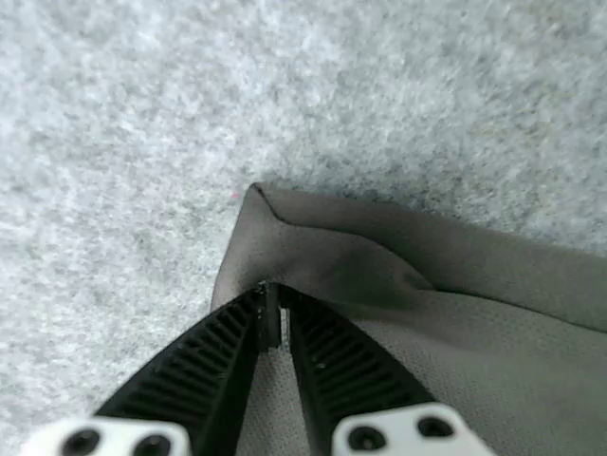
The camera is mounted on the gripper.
depth reading for the surface at [575, 20]: 9.0cm.
the surface at [152, 371] distance from lens: 9.0cm.
lens-to-surface at [520, 261] distance: 11.2cm.
real distance the surface at [283, 286] to the surface at [152, 371]: 4.1cm.
camera depth of the surface at [536, 225]: 11.4cm.
the surface at [27, 30] depth: 9.3cm.
